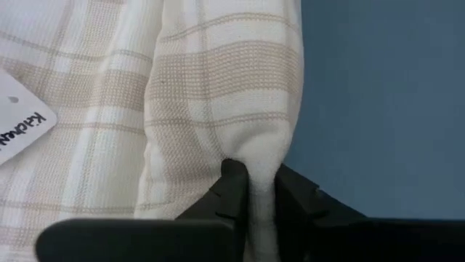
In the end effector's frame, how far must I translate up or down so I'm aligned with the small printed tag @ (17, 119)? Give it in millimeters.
Up 21 mm.
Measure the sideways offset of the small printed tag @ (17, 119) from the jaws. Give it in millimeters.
Left 123 mm.
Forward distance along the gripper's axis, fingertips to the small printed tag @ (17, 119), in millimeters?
19 mm.
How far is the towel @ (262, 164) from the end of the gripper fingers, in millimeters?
17 mm.
